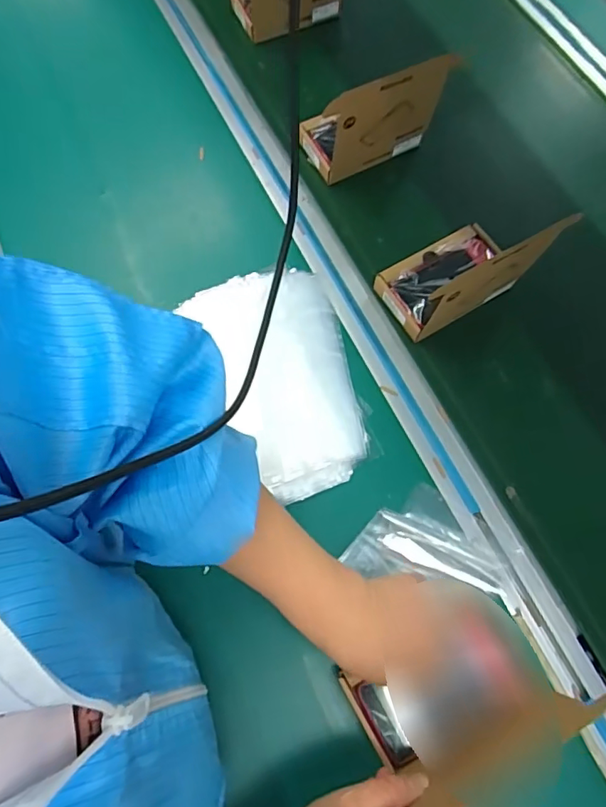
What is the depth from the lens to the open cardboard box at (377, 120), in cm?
56.8
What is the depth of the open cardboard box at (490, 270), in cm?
50.9
